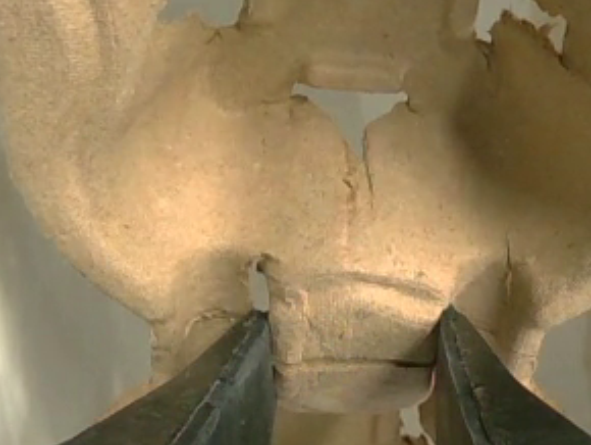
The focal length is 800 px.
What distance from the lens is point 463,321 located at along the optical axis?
133 mm

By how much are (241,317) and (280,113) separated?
0.04m

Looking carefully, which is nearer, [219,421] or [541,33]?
[219,421]

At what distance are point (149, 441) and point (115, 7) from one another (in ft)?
0.18

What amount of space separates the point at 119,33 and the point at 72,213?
0.03 metres

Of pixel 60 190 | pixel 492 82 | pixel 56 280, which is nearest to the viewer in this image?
pixel 60 190

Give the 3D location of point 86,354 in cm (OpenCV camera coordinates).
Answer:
(-8.1, 5.1, 32.3)

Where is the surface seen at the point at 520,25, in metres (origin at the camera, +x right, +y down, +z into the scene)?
(0.038, -0.033, 0.132)

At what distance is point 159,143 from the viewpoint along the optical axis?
0.13m

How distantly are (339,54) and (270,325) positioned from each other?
0.05m

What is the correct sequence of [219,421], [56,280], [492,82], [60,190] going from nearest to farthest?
[219,421], [60,190], [492,82], [56,280]

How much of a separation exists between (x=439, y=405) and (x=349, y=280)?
0.083 ft

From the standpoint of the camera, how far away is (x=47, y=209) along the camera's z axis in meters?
0.12

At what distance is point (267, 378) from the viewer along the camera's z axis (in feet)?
0.44

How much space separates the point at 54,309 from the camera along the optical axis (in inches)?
12.27

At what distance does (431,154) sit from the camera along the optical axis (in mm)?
143

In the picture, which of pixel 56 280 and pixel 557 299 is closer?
pixel 557 299

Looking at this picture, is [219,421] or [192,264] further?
[192,264]

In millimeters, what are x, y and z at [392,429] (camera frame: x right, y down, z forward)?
(19, 40, 155)

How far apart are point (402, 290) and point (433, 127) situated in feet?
0.10

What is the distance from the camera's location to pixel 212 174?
138 millimetres

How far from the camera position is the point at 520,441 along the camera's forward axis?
0.08 m

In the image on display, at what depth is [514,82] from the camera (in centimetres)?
13.7
